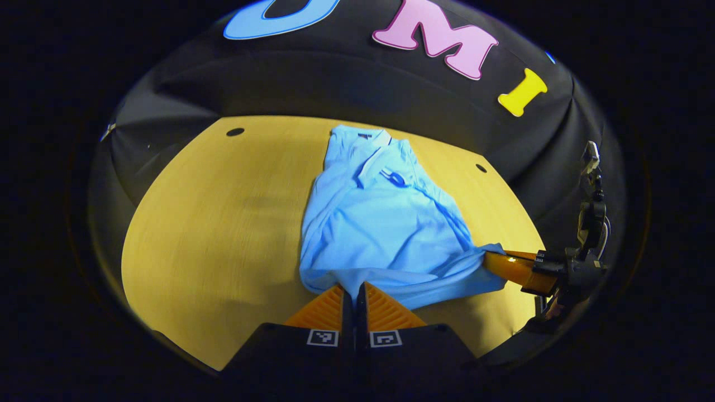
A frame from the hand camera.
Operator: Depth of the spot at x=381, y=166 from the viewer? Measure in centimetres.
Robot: 36.4 cm
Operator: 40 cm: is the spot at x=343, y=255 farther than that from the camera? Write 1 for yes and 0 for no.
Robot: 0
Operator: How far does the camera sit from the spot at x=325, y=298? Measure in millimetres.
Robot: 107 mm
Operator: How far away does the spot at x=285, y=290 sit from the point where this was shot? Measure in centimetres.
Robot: 18.4 cm
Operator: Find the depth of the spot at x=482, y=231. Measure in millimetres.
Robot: 326 mm
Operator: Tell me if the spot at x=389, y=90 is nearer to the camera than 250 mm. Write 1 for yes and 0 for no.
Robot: 0
